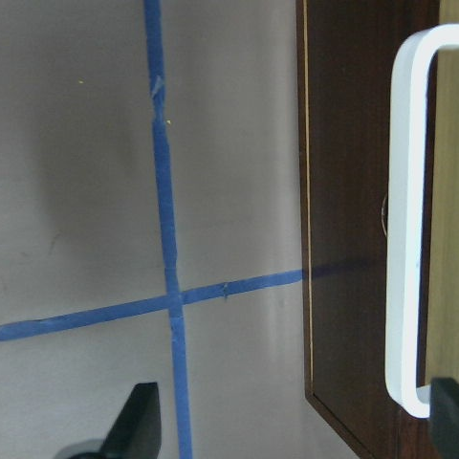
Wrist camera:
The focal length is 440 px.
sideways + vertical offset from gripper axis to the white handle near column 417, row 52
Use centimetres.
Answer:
right by 4.7 centimetres and up by 12.2 centimetres
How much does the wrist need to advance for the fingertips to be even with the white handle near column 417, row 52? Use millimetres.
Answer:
17 millimetres
